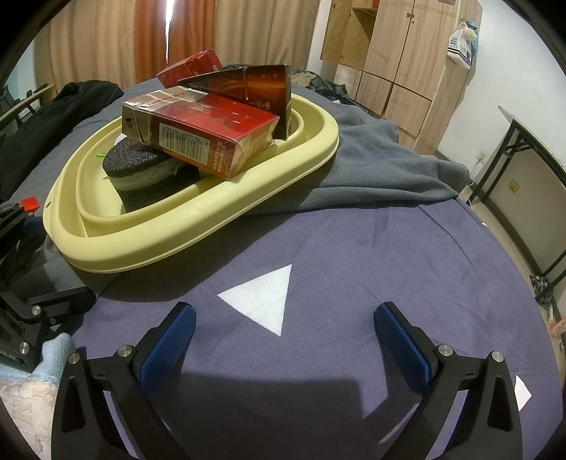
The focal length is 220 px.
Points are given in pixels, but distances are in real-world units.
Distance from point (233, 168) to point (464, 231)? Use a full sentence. The distance of point (464, 231) from point (233, 168) is about 0.197 m.
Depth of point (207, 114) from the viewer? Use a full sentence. Measured from the camera, point (207, 114) is 0.102 m away.
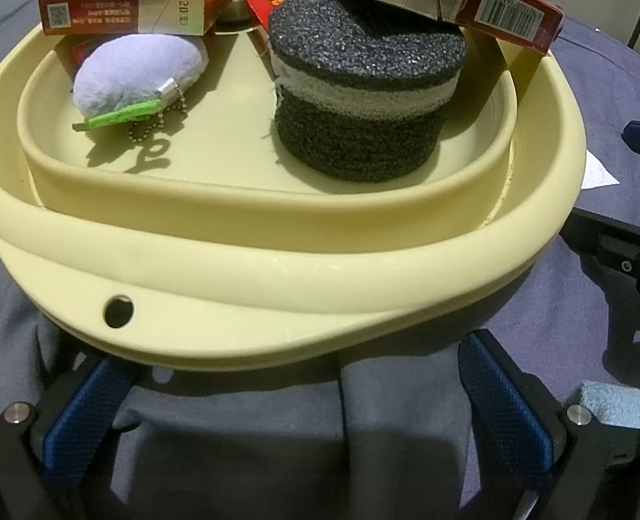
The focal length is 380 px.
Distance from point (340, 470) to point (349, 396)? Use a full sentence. The distance of point (349, 396) from point (340, 470) is about 0.022 m.
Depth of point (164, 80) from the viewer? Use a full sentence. Measured from the camera, point (164, 80) is 0.116 m away.
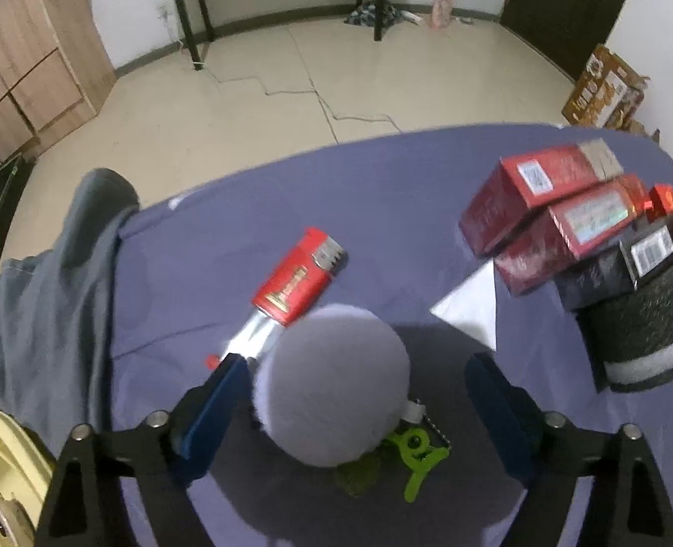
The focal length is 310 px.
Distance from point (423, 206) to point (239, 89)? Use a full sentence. The distance of point (239, 89) from point (423, 206) is about 1.118 m.
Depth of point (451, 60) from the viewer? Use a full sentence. Measured from the camera, point (451, 60) is 1.063 m away.
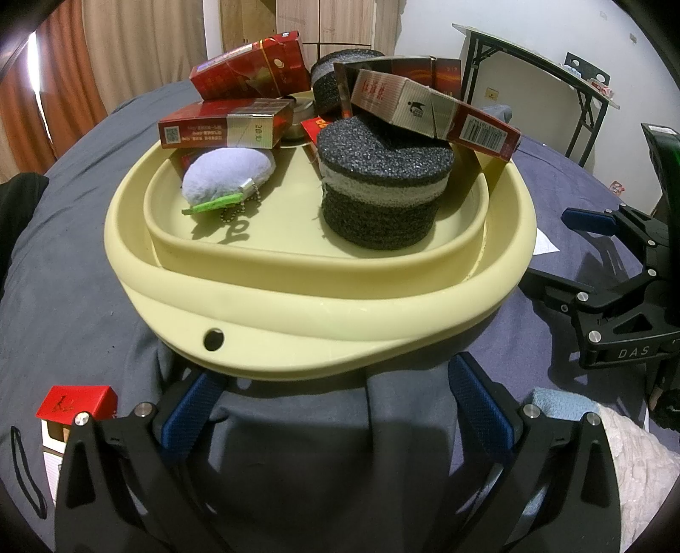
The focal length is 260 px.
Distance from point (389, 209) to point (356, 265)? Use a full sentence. The distance of point (356, 265) from point (389, 209) is about 0.035 m.
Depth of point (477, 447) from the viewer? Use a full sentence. Measured from the camera, point (477, 447) is 0.083 m away.
